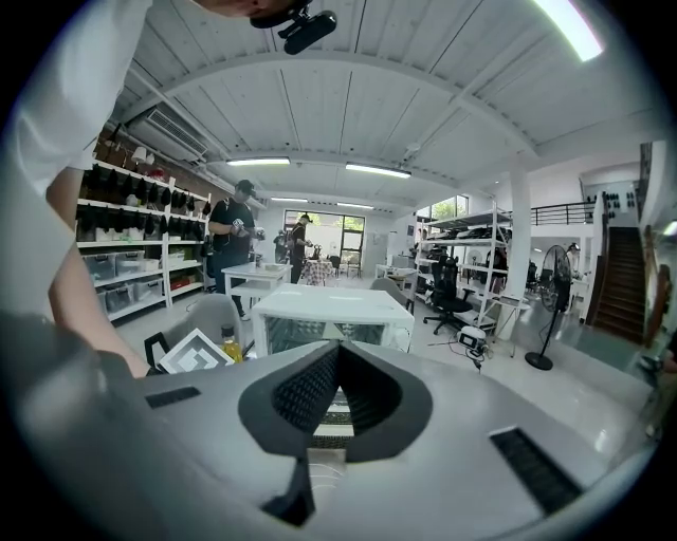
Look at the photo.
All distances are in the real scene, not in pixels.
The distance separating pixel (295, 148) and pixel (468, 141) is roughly 2.969 m.
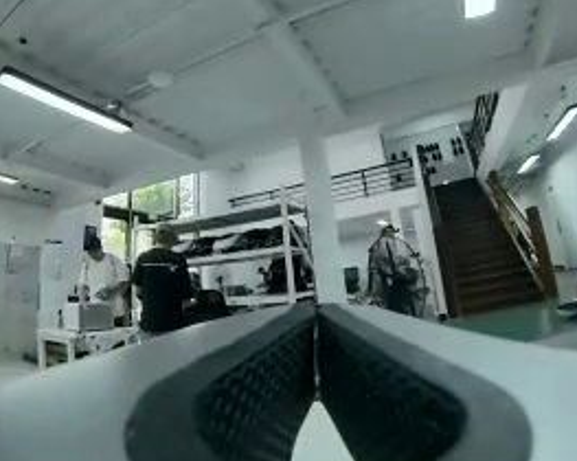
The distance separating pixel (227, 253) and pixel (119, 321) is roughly 1.572 m.
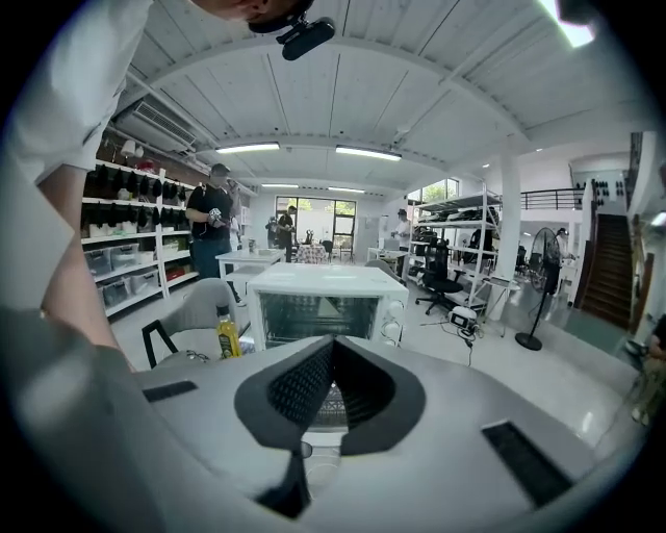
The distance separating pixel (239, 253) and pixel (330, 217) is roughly 3.490 m.
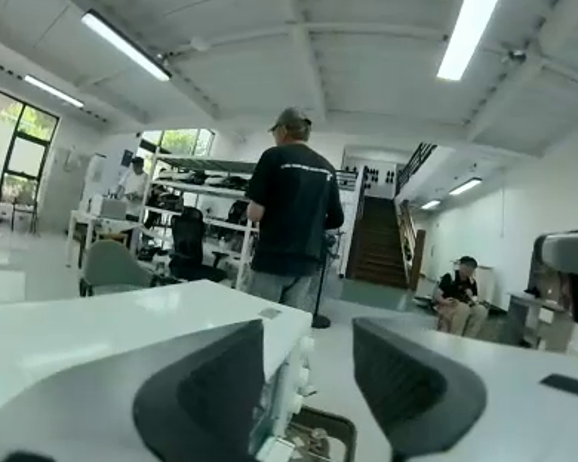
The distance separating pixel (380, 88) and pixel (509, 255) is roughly 3.507 m.
